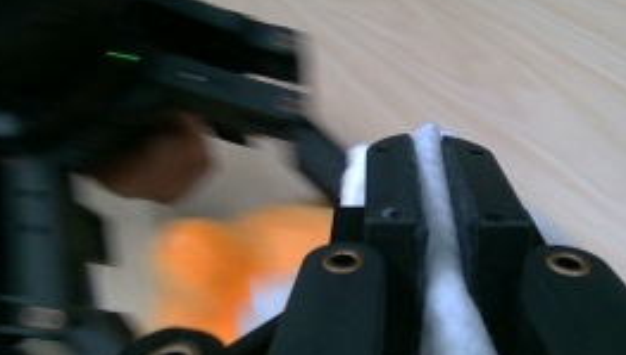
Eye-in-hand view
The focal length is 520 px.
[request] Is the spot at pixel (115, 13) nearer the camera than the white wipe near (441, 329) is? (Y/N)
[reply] N.
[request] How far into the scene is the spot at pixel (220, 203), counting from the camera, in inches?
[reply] The spot at pixel (220, 203) sits about 11.9 inches away.
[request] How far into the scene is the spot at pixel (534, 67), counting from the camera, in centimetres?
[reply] Around 28.9 centimetres.
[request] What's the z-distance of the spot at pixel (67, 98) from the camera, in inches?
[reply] Looks like 6.1 inches.
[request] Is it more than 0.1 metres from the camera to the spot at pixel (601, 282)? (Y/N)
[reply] N.
